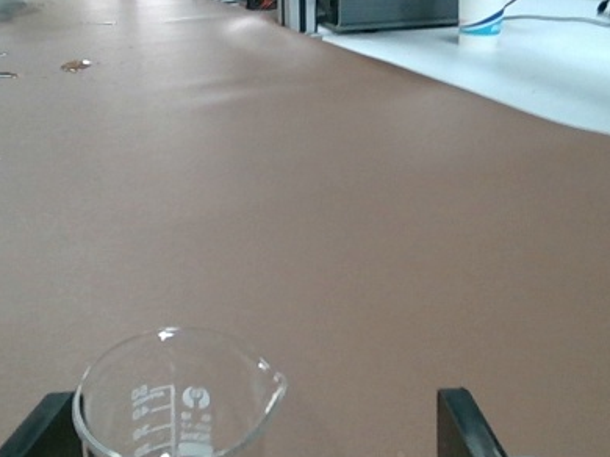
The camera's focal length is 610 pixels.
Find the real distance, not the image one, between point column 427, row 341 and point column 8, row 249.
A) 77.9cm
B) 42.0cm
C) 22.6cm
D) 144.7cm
C)
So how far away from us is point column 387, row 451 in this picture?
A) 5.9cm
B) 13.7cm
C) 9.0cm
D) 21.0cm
D)
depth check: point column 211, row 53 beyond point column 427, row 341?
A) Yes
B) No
A)
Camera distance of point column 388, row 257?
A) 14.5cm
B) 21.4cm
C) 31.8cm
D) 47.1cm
C)
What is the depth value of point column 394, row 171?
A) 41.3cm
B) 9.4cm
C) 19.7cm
A)
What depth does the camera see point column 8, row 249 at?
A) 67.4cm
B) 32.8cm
B)
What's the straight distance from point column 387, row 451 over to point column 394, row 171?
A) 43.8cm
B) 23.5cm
B)
